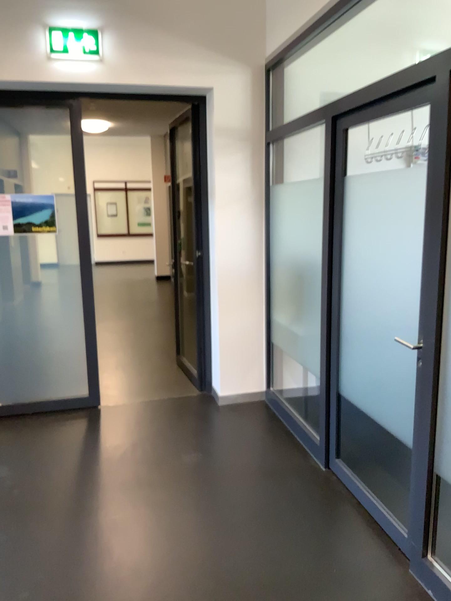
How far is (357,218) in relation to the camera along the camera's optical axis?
2.69 metres

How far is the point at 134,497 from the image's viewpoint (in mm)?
2799

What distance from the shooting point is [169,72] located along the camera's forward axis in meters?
3.58

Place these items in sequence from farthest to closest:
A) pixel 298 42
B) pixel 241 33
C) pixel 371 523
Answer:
pixel 241 33 > pixel 298 42 > pixel 371 523

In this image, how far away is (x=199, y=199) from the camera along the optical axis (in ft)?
13.6

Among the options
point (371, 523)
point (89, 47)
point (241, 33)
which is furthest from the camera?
point (241, 33)

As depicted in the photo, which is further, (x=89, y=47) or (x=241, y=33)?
(x=241, y=33)

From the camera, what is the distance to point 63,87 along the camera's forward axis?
3439mm

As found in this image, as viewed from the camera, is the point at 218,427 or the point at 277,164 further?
the point at 277,164

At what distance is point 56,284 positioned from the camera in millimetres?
3945

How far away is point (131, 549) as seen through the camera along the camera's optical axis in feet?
7.77

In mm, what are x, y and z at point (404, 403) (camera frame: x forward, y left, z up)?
(2254, -803, -492)

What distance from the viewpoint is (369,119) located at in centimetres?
247

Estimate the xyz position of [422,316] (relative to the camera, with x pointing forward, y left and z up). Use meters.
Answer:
(2.01, -0.79, -0.09)

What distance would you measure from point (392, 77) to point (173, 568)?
236cm

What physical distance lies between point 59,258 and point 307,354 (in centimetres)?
204

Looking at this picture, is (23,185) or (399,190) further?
(23,185)

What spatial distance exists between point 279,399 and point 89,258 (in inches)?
72.3

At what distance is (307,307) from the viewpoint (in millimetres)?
3738

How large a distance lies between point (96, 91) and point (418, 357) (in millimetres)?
2805

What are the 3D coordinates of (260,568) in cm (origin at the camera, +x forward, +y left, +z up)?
(222, -16, -121)

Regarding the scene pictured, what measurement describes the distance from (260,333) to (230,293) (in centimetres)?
42

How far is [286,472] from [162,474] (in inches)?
29.6
